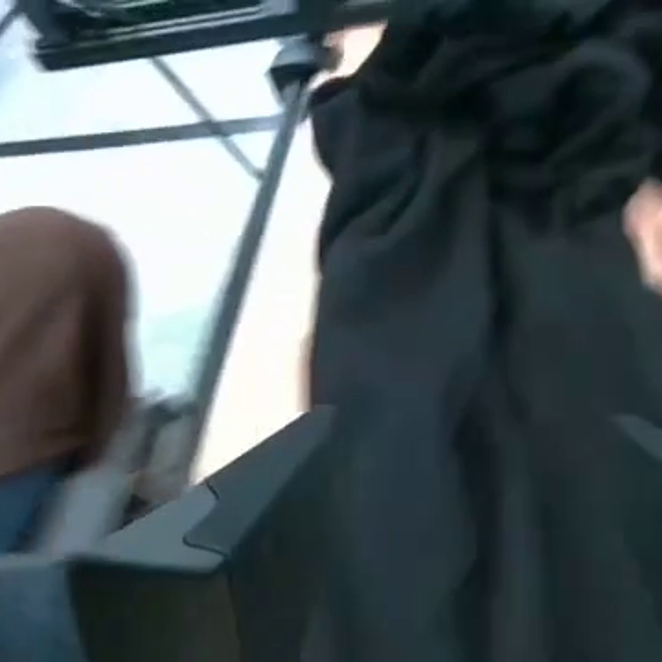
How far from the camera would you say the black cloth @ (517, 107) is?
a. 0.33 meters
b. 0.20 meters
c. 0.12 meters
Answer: a
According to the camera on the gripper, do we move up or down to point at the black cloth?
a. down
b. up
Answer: b
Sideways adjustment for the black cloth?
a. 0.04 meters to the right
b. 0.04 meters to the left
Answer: a
